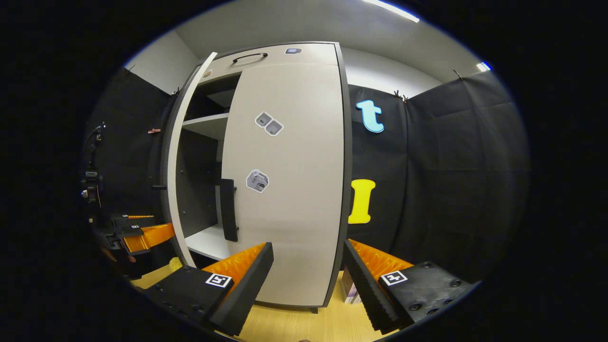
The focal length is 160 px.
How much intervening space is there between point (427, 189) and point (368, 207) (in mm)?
310

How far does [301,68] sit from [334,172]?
0.275 m

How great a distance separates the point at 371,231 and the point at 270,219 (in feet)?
1.957

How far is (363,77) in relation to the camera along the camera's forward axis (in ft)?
2.616

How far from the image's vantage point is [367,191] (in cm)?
67.7

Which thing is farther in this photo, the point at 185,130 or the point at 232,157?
the point at 185,130

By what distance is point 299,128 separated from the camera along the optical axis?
10.67 inches

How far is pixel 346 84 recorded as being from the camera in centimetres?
27.5

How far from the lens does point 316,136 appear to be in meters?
0.272

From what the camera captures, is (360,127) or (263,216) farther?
(360,127)

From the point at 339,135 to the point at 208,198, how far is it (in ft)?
1.606

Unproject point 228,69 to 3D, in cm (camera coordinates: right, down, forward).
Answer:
(-20.0, -31.2, 27.2)

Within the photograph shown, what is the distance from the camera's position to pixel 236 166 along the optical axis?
270 mm

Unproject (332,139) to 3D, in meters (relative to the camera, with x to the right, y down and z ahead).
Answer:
(0.051, -0.073, 0.273)

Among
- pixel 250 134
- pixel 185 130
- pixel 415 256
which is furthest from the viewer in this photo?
pixel 415 256

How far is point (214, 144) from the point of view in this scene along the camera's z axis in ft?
1.593

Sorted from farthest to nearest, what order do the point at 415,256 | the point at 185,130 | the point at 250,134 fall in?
the point at 415,256 → the point at 185,130 → the point at 250,134

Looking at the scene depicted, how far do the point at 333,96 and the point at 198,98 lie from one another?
0.399 m

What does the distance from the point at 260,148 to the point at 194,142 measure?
11.13 inches

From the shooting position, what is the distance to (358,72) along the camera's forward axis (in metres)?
0.804

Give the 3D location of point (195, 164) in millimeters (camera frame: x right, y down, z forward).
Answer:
(-342, -38, 393)

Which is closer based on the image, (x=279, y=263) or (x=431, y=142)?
(x=279, y=263)

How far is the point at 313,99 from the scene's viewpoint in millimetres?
270
